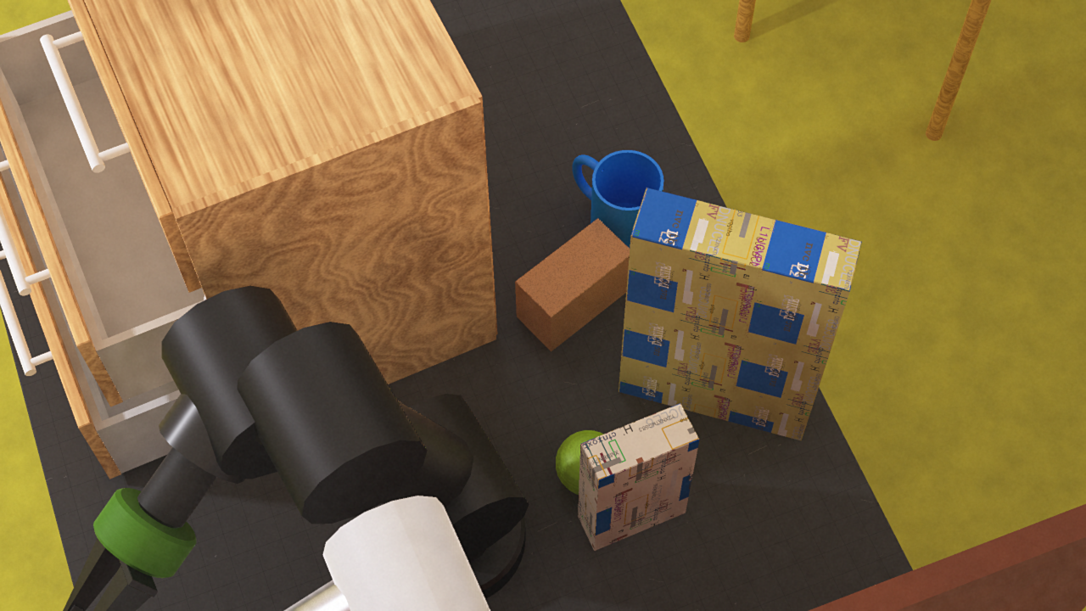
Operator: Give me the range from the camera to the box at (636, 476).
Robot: The depth is 1.49 meters.
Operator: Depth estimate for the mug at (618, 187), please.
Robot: About 1.77 meters.
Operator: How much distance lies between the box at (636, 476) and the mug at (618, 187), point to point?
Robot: ~0.39 meters
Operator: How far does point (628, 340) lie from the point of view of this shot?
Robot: Its depth is about 1.59 meters.
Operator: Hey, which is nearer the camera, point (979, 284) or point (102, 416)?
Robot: Point (102, 416) is closer to the camera.
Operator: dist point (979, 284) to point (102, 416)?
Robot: I'd say 1.61 meters.
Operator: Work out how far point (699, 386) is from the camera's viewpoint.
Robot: The depth is 1.63 meters.
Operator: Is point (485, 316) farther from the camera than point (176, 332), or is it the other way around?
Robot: Point (485, 316) lies farther out.
